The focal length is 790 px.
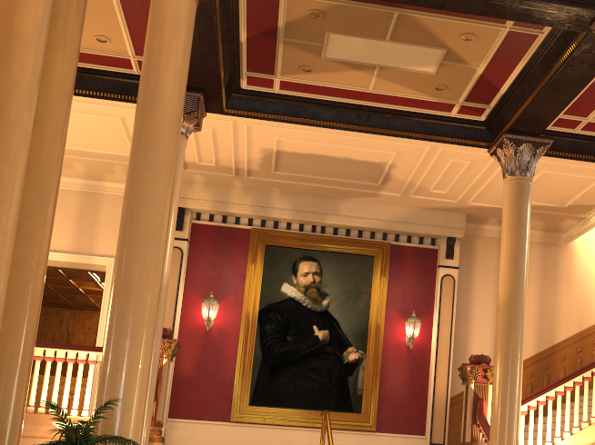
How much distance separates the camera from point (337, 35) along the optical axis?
866cm

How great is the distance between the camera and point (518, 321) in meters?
9.23

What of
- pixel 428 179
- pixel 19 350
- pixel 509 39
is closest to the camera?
pixel 19 350

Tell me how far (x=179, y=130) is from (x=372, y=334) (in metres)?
8.40

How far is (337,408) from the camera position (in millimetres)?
13634

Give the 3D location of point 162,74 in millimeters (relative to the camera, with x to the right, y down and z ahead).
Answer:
(-1014, -1096, 6334)

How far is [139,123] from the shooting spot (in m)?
6.26

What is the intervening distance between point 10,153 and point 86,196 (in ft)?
31.5

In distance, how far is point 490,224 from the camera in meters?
14.9

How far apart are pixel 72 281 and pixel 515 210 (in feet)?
31.4

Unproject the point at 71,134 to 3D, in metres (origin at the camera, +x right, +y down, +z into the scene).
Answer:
(-3.37, -1.27, 12.64)

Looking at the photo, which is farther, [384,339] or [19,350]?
[384,339]

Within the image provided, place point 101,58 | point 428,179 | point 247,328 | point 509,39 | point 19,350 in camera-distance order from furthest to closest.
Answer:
1. point 247,328
2. point 428,179
3. point 101,58
4. point 509,39
5. point 19,350

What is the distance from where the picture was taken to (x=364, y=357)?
45.6ft

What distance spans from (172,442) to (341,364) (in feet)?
10.4

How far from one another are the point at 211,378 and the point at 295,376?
1.44m

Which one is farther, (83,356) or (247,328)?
(247,328)

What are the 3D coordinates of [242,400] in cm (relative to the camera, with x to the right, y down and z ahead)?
(-90, 306, 1355)

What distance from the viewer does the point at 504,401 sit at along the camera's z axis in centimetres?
897

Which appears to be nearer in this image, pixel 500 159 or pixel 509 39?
pixel 509 39

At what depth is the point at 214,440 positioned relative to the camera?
13368mm

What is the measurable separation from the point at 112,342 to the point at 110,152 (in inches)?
307

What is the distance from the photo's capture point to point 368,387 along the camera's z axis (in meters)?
13.7
